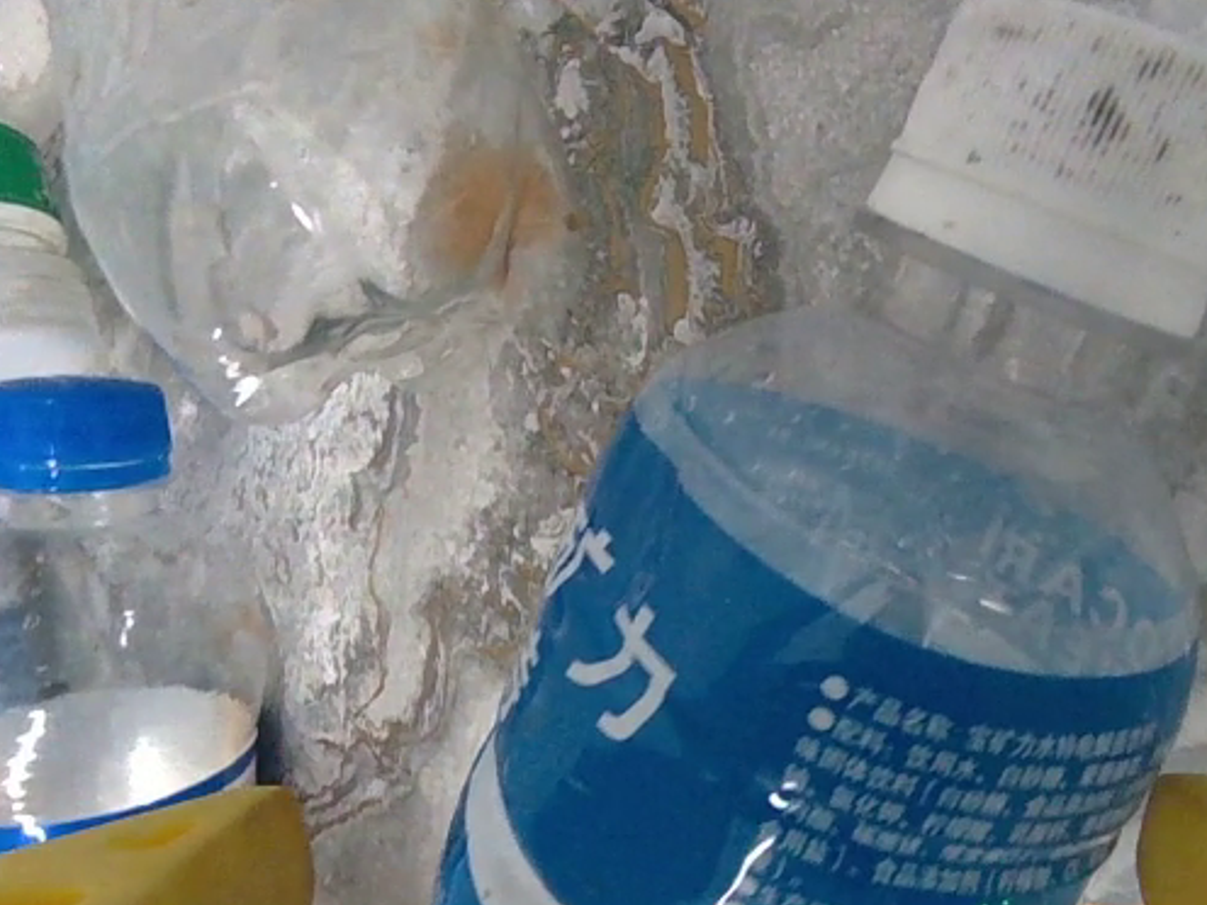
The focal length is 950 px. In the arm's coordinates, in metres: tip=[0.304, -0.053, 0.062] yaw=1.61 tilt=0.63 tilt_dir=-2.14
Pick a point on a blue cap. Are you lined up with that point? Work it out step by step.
Blue cap: at (49, 434)
Where the gripper would land, going straight down: (727, 830)
Gap right in the image ≈ -0.137 m
Gap up in the image ≈ 0.037 m
Image right, in the arm's axes = (cos(yaw), sin(yaw)) = (cos(1.61), sin(1.61)) = (-0.039, 0.999)
Image up, in the arm's axes = (-sin(yaw), cos(yaw)) = (-0.999, -0.039)
Move = gap right * image right + gap up * image up = -0.137 * (-0.039, 0.999) + 0.037 * (-0.999, -0.039) = (-0.032, -0.138) m
Target = tip + move = (0.304, -0.053) + (-0.032, -0.138) = (0.272, -0.191) m
Length of the move = sqrt((-0.032)^2 + (-0.138)^2) = 0.142 m
Lined up (within 0.02 m)? 0.142 >= 0.02, so no
